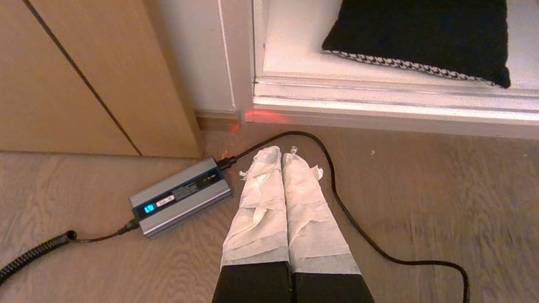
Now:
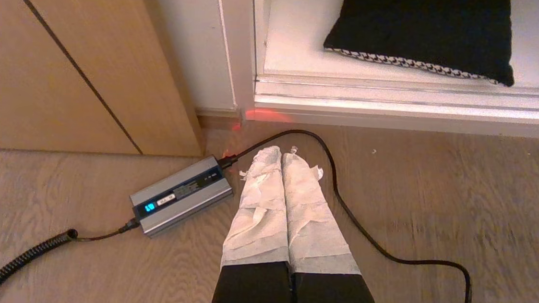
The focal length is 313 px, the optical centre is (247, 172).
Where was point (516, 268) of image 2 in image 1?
[513, 268]
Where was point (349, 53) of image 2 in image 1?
[347, 55]
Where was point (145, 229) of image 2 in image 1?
[144, 231]
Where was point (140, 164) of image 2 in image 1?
[139, 166]
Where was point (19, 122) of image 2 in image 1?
[19, 124]
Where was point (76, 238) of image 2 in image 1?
[75, 239]
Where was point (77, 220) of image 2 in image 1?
[76, 221]
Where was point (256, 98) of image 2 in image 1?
[255, 99]
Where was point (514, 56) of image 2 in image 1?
[511, 58]
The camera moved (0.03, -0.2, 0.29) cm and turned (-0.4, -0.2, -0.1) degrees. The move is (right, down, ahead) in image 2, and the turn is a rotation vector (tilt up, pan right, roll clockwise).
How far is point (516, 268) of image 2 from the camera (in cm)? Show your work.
In image 1: (513, 268)
Lens distortion: small
Without the rotation = (513, 268) rotated by (0.4, 0.2, 0.1) degrees = (514, 266)
Shift in x = 514 - 516 = -2 px, too small to triangulate
Estimated depth ≈ 69.1 cm
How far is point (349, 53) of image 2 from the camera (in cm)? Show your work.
In image 1: (347, 55)
Lens distortion: small
Without the rotation = (347, 55) rotated by (0.4, 0.2, 0.1) degrees = (349, 53)
Shift in x = 349 - 349 = 0 px, too small to triangulate
Estimated depth ≈ 79.4 cm
